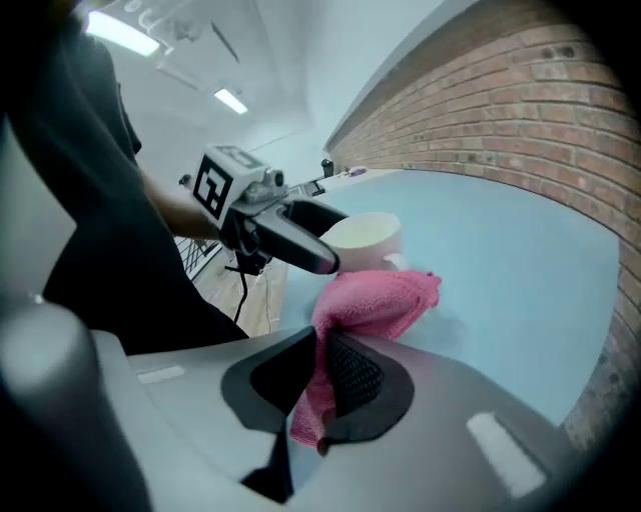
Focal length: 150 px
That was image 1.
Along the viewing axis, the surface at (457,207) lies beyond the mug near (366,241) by 16.6 centimetres.
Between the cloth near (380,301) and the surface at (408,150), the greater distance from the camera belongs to the surface at (408,150).
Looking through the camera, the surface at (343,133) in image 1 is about 192.8 centimetres away.
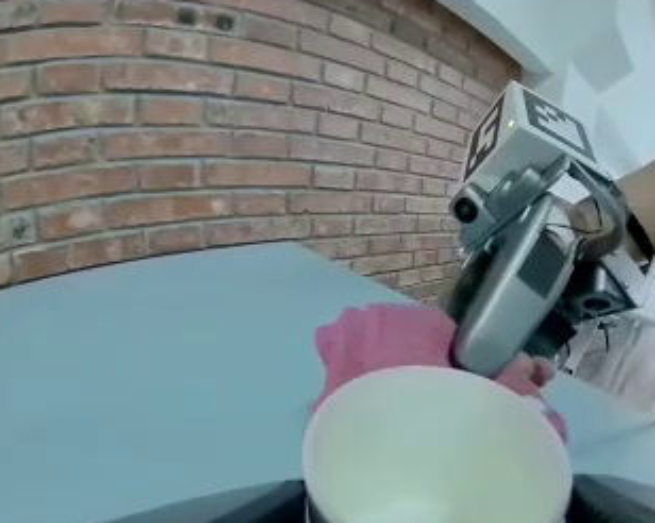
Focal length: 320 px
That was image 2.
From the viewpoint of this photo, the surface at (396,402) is 10.0 centimetres away.
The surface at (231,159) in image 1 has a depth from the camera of 12.0 centimetres.
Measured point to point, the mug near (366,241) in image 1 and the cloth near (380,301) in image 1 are 6.1 centimetres apart.
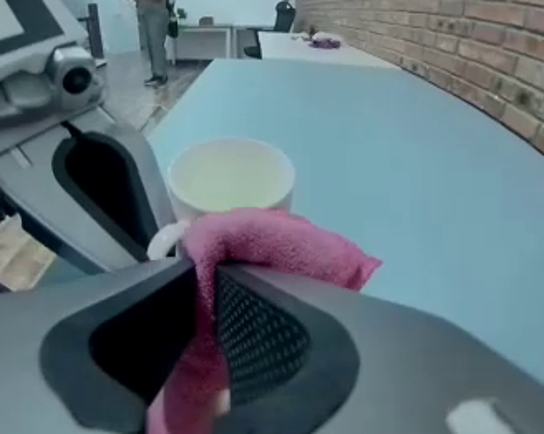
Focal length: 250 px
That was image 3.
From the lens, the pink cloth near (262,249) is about 11.0 centimetres away.
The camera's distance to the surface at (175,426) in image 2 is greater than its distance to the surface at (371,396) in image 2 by 11.0 centimetres.
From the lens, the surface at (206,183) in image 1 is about 12.3 centimetres away.
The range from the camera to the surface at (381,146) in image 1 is 113.5 centimetres.
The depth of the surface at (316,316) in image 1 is 10.7 centimetres.
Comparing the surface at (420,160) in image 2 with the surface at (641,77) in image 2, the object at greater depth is the surface at (641,77) in image 2.
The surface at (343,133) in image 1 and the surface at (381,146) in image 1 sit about 119.4 centimetres from each other.
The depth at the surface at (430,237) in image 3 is 26.0 centimetres.
